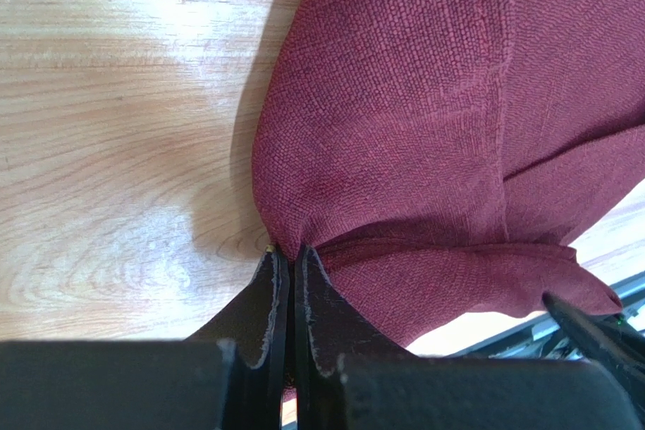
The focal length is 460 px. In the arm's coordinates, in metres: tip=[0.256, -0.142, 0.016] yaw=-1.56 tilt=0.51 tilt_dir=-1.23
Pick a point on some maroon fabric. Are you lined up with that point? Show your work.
Maroon fabric: at (505, 70)
Going straight down, the gripper lands at: (277, 234)
Error right in the picture ≈ 0.076 m
Error up in the picture ≈ 0.048 m
Picture right, in the arm's axes = (cos(yaw), sin(yaw)) = (cos(-1.56), sin(-1.56)) = (0.011, -1.000)
Picture up, in the arm's axes = (-sin(yaw), cos(yaw)) = (1.000, 0.011)
Move = error right * picture right + error up * picture up = 0.076 * (0.011, -1.000) + 0.048 * (1.000, 0.011) = (0.049, -0.075) m
Target = tip + move = (0.256, -0.142) + (0.049, -0.075) = (0.305, -0.217) m
Distance to move = sqrt(0.049^2 + (-0.075)^2) = 0.090 m
Lined up (within 0.02 m)? 0.090 >= 0.02, so no
